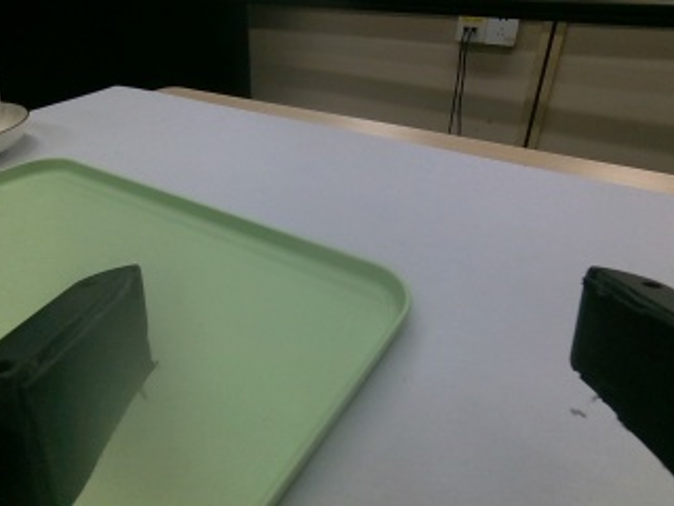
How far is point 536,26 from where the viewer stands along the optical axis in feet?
5.017

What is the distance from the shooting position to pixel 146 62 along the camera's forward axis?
1324 millimetres

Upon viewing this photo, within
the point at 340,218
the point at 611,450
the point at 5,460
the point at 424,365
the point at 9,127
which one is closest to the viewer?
the point at 5,460

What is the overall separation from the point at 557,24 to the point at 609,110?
13.08 inches

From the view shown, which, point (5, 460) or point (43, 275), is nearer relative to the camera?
point (5, 460)

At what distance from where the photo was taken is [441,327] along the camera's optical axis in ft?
0.834

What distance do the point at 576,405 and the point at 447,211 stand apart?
0.183 m

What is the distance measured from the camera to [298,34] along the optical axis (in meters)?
1.984

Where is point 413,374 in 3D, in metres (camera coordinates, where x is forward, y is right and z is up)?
(0.227, 0.037, -0.059)

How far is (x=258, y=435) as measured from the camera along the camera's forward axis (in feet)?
0.636

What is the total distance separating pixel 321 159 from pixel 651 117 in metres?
1.498

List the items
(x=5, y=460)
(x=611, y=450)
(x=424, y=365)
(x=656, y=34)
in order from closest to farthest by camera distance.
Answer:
(x=5, y=460) → (x=611, y=450) → (x=424, y=365) → (x=656, y=34)

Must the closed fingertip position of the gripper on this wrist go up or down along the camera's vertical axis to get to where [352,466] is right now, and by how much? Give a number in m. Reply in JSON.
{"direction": "down", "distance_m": 0.080}

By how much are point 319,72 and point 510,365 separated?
6.503 ft

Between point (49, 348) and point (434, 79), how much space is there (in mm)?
1890

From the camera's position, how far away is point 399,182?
40.4cm

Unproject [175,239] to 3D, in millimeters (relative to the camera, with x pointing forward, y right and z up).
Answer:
(317, -113, 10)

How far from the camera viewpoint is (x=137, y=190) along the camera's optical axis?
0.364 metres

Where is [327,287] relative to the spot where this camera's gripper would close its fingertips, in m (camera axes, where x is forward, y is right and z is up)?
(0.164, -0.010, -0.015)

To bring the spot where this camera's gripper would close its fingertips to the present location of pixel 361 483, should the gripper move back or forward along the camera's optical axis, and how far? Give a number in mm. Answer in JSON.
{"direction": "forward", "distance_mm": 68}

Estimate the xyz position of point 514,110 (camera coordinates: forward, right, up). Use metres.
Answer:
(1.687, 0.645, 0.517)

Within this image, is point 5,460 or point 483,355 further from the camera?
point 483,355

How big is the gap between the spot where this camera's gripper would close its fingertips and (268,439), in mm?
113

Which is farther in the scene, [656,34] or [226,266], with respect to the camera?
[656,34]

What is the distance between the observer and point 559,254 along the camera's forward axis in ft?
1.037

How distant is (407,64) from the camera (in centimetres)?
180.3
